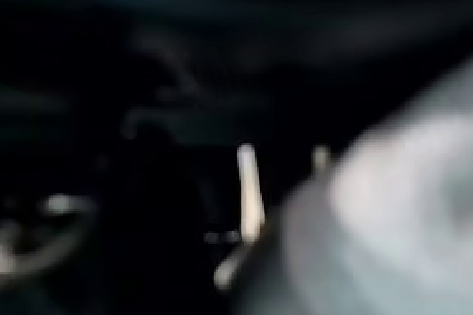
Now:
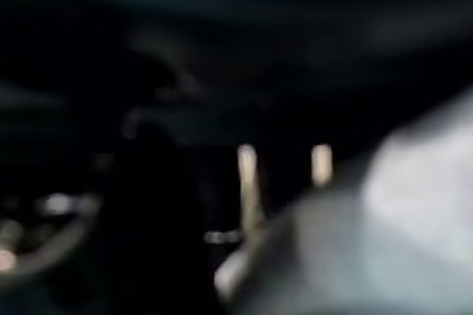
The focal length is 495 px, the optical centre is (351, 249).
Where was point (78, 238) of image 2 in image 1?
on the gripper
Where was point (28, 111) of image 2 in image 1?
on the gripper
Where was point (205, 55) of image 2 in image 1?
on the gripper
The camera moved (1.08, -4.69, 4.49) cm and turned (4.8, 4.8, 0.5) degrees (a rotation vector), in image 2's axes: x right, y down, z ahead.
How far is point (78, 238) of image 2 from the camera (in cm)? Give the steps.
Same point in image 1: it moves with the camera, so can't triangulate
Estimated depth ≈ 6.9 cm
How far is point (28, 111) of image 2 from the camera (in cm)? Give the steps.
Same point in image 1: it moves with the camera, so can't triangulate
Estimated depth ≈ 7.0 cm
